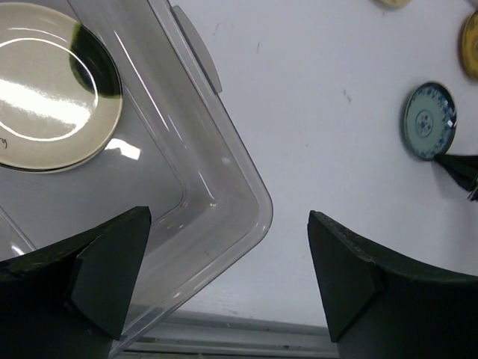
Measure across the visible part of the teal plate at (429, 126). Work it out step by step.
Actual size ≈ 14.9 cm
Edge pixels: (429, 82), (429, 160)
Size in pixels = 160 - 82 = 78 px
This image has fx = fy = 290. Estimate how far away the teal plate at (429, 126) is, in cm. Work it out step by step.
Depth = focal length · actual size / size in pixels = 290 · 14.9 / 78 = 55.4 cm
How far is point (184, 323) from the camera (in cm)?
40.2
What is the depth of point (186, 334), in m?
0.406
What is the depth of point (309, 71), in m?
0.453
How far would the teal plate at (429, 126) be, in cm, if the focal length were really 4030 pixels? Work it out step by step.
Depth = focal length · actual size / size in pixels = 4030 · 14.9 / 78 = 769.8 cm
